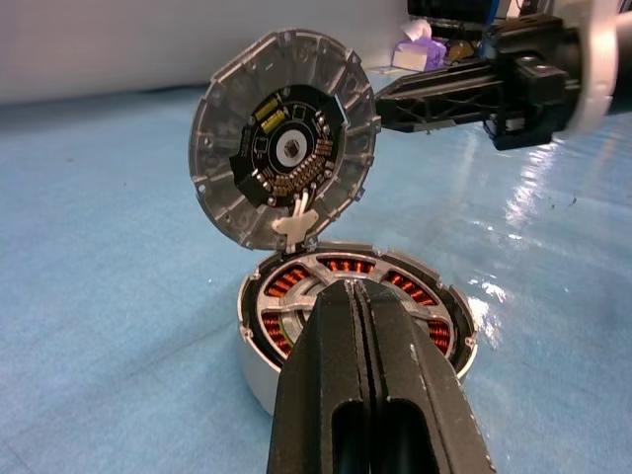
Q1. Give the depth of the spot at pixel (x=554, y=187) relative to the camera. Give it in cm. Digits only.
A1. 39.0

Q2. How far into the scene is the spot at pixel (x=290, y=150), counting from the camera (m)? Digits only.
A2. 0.163

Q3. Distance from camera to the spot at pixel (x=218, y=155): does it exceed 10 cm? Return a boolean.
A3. true

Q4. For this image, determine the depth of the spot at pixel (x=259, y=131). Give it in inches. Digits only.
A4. 6.0

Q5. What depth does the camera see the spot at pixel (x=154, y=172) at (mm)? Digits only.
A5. 322

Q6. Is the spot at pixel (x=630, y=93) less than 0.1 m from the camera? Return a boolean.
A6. false

